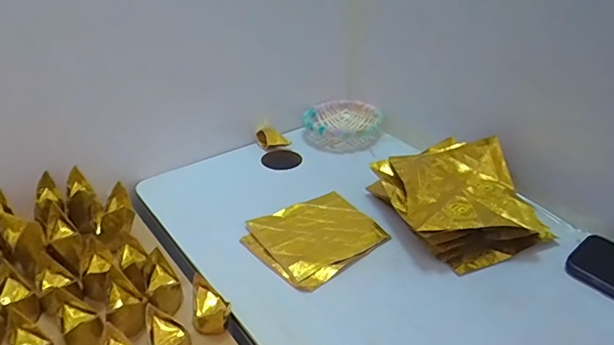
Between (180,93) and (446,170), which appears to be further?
(180,93)

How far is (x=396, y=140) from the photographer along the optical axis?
0.703m

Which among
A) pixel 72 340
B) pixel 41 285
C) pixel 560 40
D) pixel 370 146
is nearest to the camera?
pixel 560 40

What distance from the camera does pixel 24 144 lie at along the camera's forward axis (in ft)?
3.163

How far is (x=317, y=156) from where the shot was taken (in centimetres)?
68.8

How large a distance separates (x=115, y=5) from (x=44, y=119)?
29.6 centimetres

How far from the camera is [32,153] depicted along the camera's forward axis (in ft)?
3.207

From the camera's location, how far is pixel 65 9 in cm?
88.4

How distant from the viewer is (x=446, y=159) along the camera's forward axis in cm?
56.9

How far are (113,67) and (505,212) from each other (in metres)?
0.794

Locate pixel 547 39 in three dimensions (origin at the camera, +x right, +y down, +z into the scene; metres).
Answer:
(0.134, -0.074, 0.251)

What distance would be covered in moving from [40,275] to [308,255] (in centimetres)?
26.6

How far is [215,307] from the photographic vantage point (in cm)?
41.7

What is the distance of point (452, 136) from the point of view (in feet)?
1.982

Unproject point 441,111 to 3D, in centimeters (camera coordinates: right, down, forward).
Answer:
(17.4, -7.9, 58.3)

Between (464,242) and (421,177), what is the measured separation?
0.098 metres

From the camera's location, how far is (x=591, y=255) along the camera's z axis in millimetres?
498

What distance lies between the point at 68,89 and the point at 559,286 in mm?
942

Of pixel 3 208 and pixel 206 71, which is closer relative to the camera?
pixel 3 208

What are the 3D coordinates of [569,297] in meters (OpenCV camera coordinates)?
(0.264, 0.126, 0.452)

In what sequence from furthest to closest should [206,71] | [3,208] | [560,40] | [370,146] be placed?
[206,71] → [370,146] → [3,208] → [560,40]

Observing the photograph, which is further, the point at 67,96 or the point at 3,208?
the point at 67,96

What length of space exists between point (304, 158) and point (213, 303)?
32.5 centimetres
